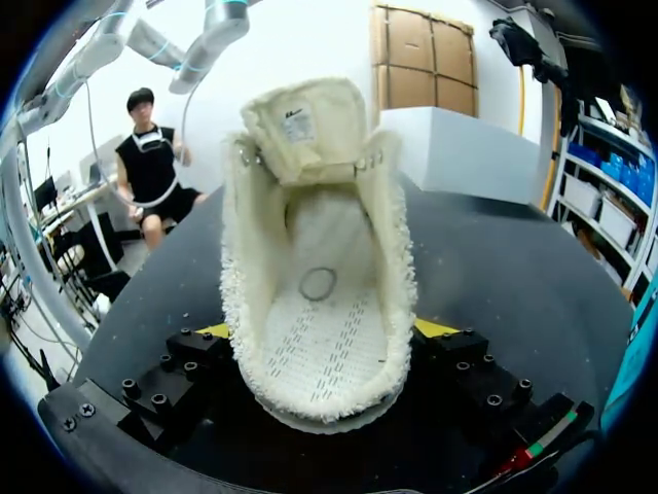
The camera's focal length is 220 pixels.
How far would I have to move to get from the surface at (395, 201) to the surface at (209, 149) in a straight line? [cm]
172.6cm.
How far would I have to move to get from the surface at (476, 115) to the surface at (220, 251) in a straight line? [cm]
179.6cm.
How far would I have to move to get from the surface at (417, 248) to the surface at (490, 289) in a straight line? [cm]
7.9cm.
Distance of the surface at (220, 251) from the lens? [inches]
7.2in.
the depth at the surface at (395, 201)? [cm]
9.3cm.
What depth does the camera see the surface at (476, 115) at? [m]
1.124m.
